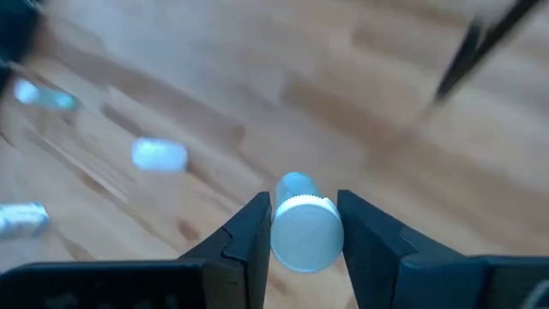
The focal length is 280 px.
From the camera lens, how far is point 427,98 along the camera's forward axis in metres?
0.280

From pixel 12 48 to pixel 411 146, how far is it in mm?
636

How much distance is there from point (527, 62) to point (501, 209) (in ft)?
0.460

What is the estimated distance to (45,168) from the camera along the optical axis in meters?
0.437

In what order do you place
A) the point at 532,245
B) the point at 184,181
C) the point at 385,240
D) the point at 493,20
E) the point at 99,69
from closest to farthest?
the point at 385,240, the point at 532,245, the point at 493,20, the point at 184,181, the point at 99,69

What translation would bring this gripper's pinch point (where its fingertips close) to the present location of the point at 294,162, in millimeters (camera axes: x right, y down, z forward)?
(6, -10, 207)

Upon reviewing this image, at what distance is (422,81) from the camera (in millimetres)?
282

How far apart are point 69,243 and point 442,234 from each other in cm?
49.7

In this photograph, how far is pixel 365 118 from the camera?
0.296 m

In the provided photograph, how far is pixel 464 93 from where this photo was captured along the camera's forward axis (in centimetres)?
27.0

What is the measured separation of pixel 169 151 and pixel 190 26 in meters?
0.176

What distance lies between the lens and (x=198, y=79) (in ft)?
1.190

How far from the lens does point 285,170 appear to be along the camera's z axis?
319mm

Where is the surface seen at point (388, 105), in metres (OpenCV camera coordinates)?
(0.114, -0.052, 0.290)

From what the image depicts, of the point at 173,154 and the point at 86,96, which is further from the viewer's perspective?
the point at 86,96

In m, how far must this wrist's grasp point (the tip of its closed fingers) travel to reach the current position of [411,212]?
0.210

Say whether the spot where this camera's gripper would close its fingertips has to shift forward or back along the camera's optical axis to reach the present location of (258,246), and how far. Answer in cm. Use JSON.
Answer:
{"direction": "back", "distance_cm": 3.6}

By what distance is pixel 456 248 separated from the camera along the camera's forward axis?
0.263 m

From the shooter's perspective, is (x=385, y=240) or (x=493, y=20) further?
(x=493, y=20)

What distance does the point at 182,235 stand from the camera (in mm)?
353

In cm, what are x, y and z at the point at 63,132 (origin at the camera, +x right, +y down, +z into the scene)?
(-34.1, -3.5, 43.1)

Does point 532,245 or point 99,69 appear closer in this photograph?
point 532,245

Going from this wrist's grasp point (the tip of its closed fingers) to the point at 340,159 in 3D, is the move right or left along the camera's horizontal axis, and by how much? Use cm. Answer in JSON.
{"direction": "right", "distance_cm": 5.6}

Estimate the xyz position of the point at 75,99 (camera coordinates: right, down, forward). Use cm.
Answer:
(-31.8, -8.7, 42.9)

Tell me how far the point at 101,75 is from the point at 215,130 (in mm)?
220

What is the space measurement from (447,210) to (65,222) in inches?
20.13

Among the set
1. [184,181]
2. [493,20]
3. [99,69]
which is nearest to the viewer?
[493,20]
